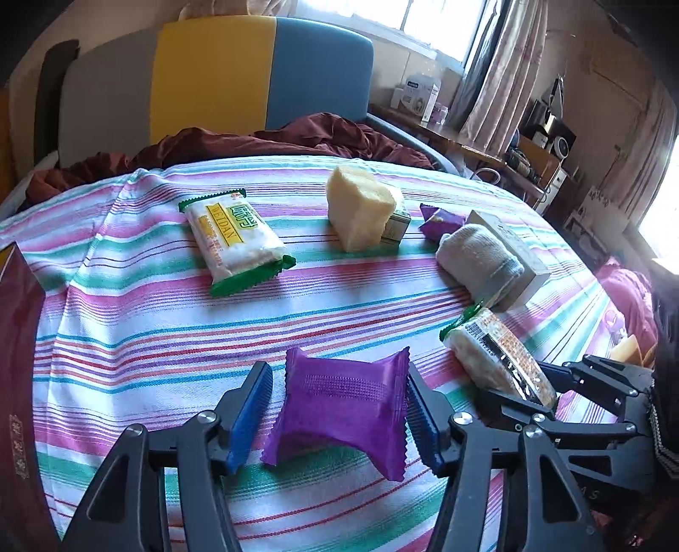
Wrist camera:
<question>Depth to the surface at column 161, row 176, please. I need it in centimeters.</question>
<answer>The surface at column 161, row 176 sits about 23.7 cm away.</answer>
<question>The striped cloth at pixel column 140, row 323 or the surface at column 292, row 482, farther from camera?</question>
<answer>The striped cloth at pixel column 140, row 323 is more distant.</answer>
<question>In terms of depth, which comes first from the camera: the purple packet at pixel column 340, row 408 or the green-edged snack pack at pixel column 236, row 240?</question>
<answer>The purple packet is nearer the lens.</answer>
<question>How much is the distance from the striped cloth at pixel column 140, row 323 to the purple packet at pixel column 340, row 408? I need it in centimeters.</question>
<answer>I get 12.5 cm.</answer>
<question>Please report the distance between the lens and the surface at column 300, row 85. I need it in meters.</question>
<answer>Close to 0.631 m.</answer>
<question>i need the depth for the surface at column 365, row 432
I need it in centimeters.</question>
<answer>Its depth is about 8.4 cm.</answer>
